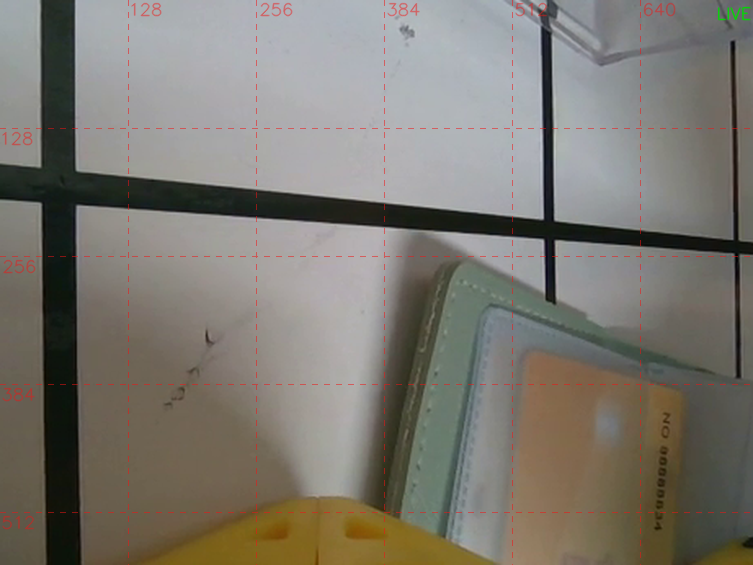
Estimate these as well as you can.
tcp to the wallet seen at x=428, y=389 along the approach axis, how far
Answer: about 1.6cm
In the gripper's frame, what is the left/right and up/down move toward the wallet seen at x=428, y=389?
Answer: right: 1.8cm / up: 1.4cm
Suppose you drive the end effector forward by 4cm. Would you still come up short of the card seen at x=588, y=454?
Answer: no
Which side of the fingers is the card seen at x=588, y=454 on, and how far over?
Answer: right: 5.3cm
